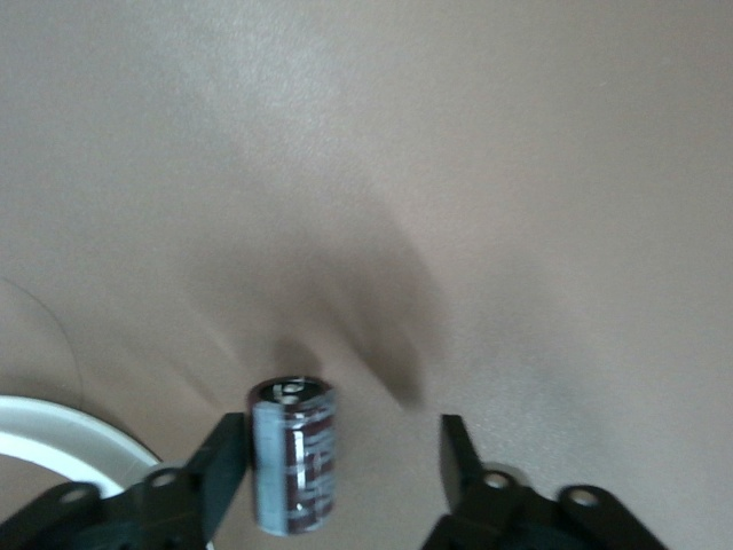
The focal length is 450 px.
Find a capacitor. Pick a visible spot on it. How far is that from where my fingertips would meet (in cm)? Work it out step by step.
Where the fingertips would meet: pixel (342, 447), depth ≈ 16.4 cm
Capacitor: pixel (293, 470), depth ≈ 13.8 cm
Ahead = object depth - fingertip depth = 13.8 - 16.4 = -2.6 cm
Right of the fingertips ≈ -1.3 cm
Down from the fingertips ≈ -0.3 cm
Total distance = √(ahead² + right² + down²) = √((-2.6)² + (-1.3)² + (-0.3)²) = 2.9 cm
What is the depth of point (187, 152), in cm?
15.6
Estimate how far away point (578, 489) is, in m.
0.104
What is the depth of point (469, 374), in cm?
17.3
